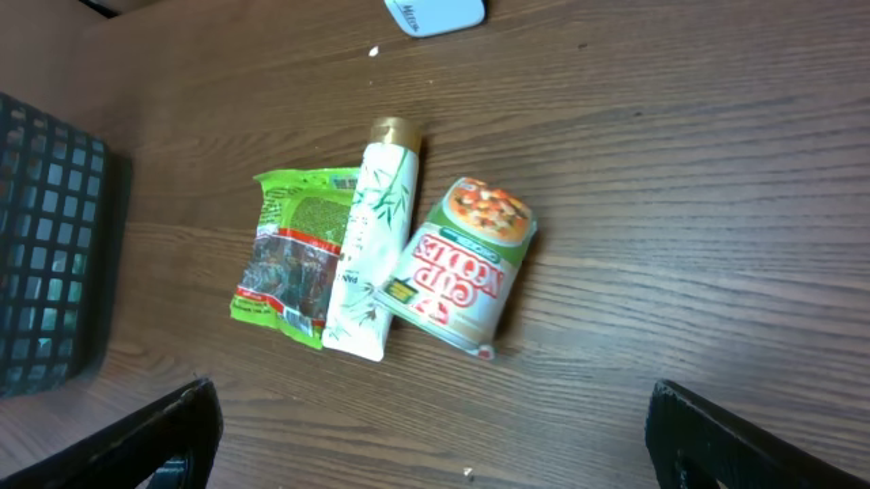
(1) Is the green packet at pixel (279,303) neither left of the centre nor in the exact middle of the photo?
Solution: no
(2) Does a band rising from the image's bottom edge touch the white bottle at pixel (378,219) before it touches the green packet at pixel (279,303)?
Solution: no
